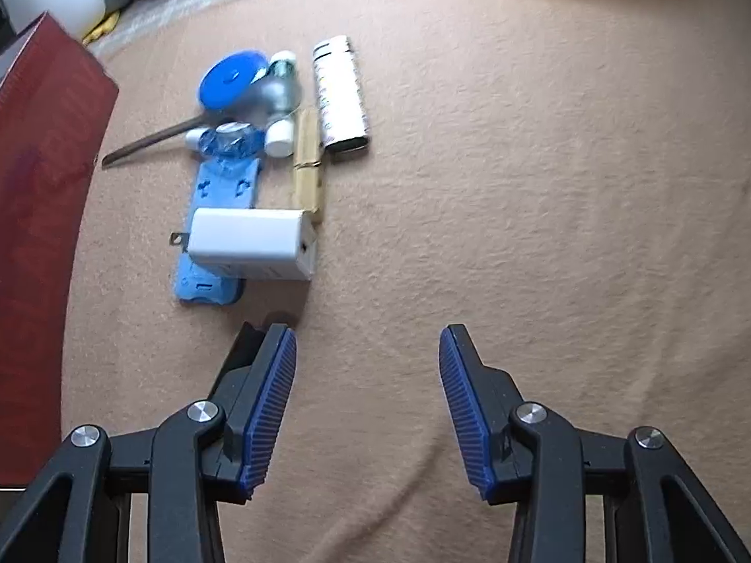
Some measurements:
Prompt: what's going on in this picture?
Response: a two-fingered gripper is held over a brown cloth with a little pile of small items on it, including a white plug adapter, a clothespin and some small bottles, next to a dark red box.

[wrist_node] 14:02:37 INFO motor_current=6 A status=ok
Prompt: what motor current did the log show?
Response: 6 A

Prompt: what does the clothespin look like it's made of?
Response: wood

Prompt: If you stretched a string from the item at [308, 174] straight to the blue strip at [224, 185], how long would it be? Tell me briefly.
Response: Close to 5 centimeters.

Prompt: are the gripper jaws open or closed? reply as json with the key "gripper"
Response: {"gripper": "open"}

